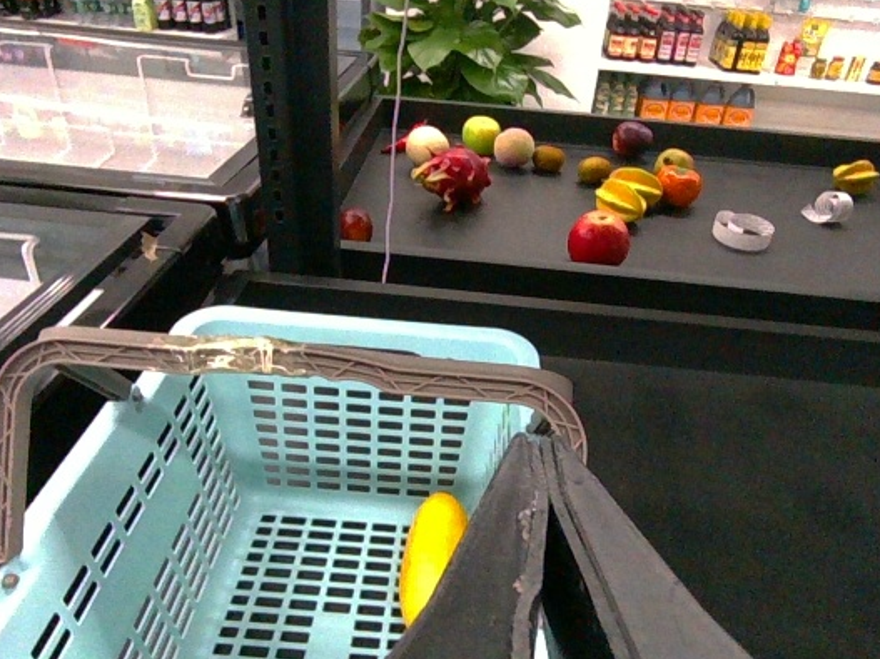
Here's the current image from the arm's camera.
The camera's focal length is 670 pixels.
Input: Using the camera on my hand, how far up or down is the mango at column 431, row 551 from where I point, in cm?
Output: down by 34.3
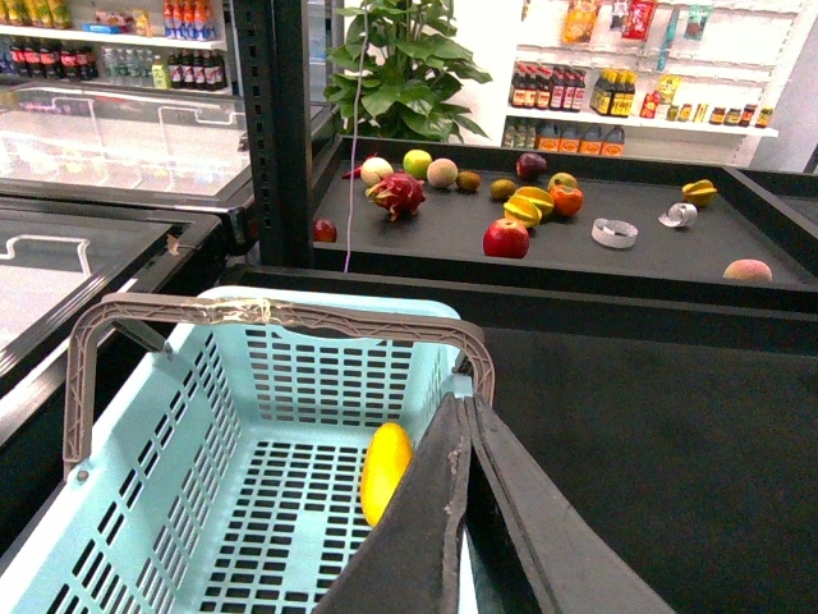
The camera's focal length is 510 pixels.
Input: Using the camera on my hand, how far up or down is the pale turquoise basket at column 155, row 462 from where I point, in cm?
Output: down by 25.8
